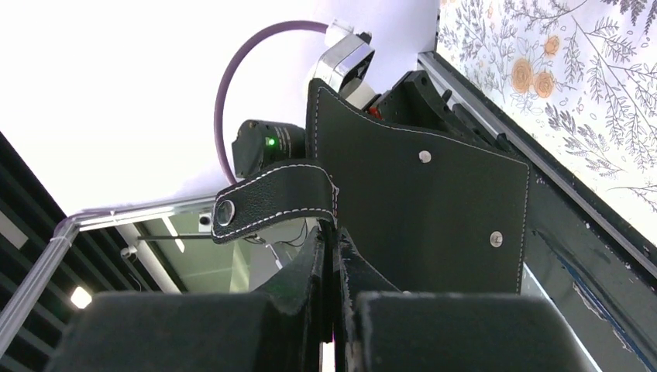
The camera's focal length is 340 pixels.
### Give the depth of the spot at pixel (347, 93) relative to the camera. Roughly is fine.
Roughly 10 in from the viewpoint.

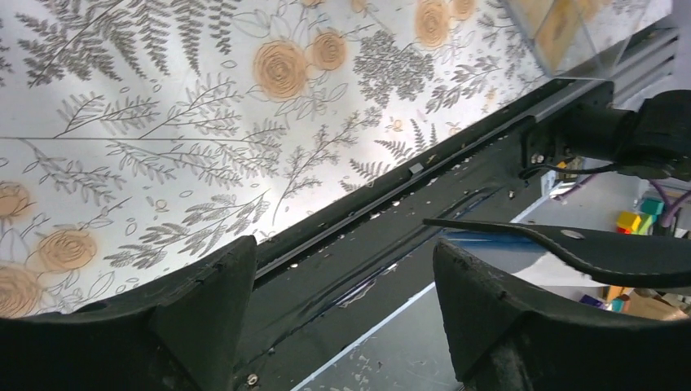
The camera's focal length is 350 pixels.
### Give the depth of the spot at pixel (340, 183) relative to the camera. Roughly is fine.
Roughly 12 in from the viewpoint.

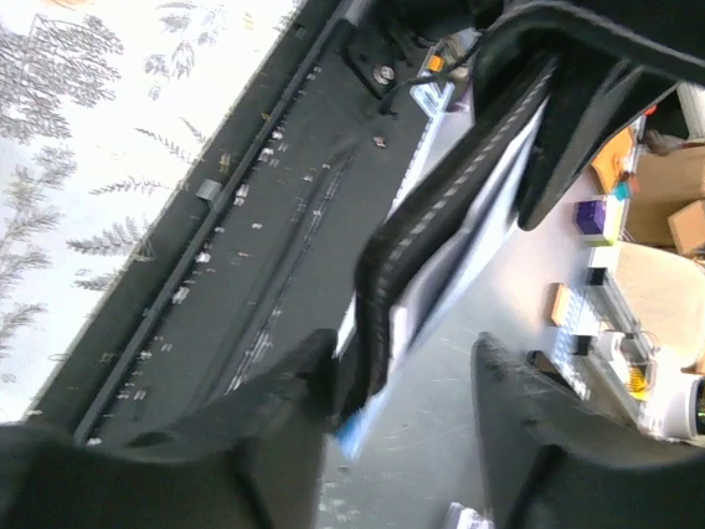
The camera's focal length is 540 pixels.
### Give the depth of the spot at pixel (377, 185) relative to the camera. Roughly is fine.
Roughly 17 in from the viewpoint.

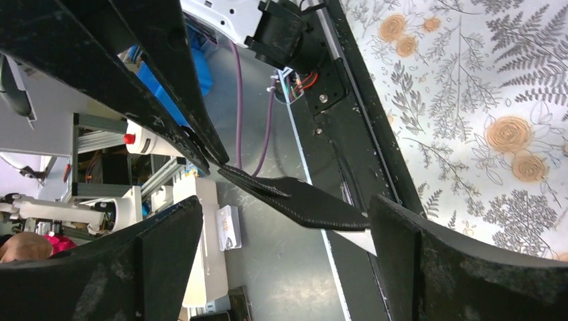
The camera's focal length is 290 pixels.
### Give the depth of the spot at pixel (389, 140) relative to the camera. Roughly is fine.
Roughly 16 in from the viewpoint.

